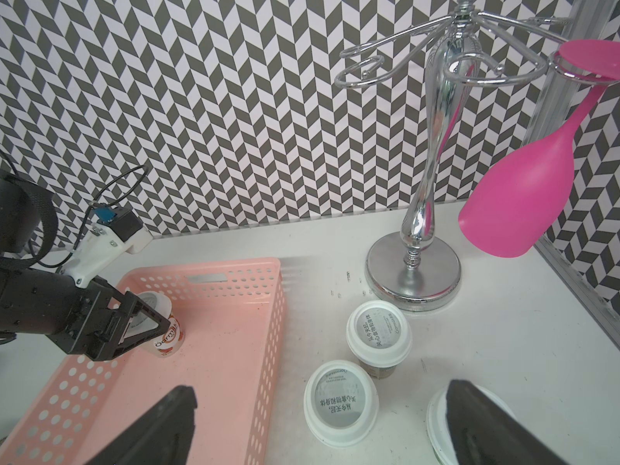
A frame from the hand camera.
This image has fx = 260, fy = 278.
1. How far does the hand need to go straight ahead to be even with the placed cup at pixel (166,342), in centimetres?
21 cm
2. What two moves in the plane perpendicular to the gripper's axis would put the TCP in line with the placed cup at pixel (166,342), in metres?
left: 0.20 m, down: 0.19 m
